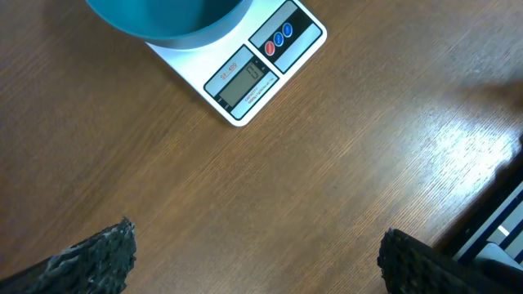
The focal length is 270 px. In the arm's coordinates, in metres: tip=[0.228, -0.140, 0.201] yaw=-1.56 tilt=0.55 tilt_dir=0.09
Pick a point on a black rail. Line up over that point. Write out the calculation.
Black rail: pixel (498, 220)
Where the gripper would land: (269, 193)
Error right in the image ≈ 0.246 m
Error up in the image ≈ -0.026 m
Image right, in the arm's axes = (cos(yaw), sin(yaw)) = (cos(-1.56), sin(-1.56)) = (0.011, -1.000)
Image up, in the arm's axes = (-sin(yaw), cos(yaw)) = (1.000, 0.011)
Move = error right · image right + error up · image up = 0.246 · (0.011, -1.000) + (-0.026) · (1.000, 0.011) = (-0.023, -0.246) m
Target = tip + move = (0.228, -0.140) + (-0.023, -0.246) = (0.205, -0.386) m
Distance to move = √((-0.023)² + (-0.246)²) = 0.247 m
Lined up before the move (within 0.02 m)? 0.247 ≥ 0.02, so no
